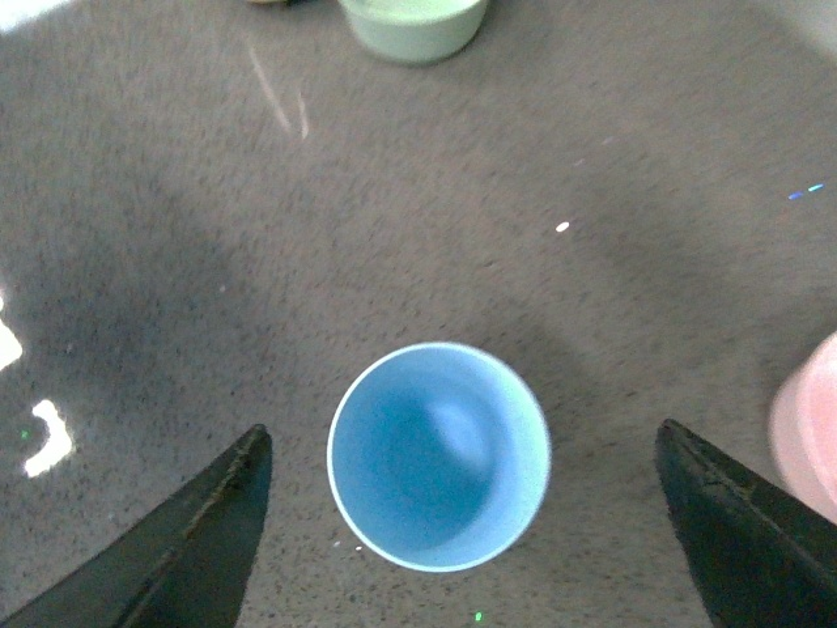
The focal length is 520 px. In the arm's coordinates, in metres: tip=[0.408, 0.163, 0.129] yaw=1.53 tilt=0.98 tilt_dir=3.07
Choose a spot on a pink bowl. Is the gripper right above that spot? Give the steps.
Pink bowl: at (803, 415)
Where the gripper would land: (409, 523)
Error right in the picture ≈ 0.182 m
Error up in the picture ≈ 0.046 m
Picture right, in the arm's axes = (cos(yaw), sin(yaw)) = (cos(1.53), sin(1.53)) = (0.041, 0.999)
Picture up, in the arm's axes = (-sin(yaw), cos(yaw)) = (-0.999, 0.041)
Move = error right * picture right + error up * picture up = 0.182 * (0.041, 0.999) + 0.046 * (-0.999, 0.041) = (-0.038, 0.184) m
Goal = tip + move = (0.408, 0.163) + (-0.038, 0.184) = (0.370, 0.347) m
Length of the move = sqrt((-0.038)^2 + 0.184^2) = 0.188 m
Lined up (within 0.02 m)? 0.188 >= 0.02, so no
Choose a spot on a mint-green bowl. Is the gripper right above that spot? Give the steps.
Mint-green bowl: at (406, 32)
Where the gripper would land: (409, 523)
Error right in the picture ≈ -0.014 m
Error up in the picture ≈ 0.308 m
Picture right, in the arm's axes = (cos(yaw), sin(yaw)) = (cos(1.53), sin(1.53)) = (0.041, 0.999)
Picture up, in the arm's axes = (-sin(yaw), cos(yaw)) = (-0.999, 0.041)
Move = error right * picture right + error up * picture up = -0.014 * (0.041, 0.999) + 0.308 * (-0.999, 0.041) = (-0.308, -0.001) m
Goal = tip + move = (0.408, 0.163) + (-0.308, -0.001) = (0.100, 0.162) m
Length of the move = sqrt((-0.308)^2 + (-0.001)^2) = 0.308 m
Lined up (within 0.02 m)? 0.308 >= 0.02, so no
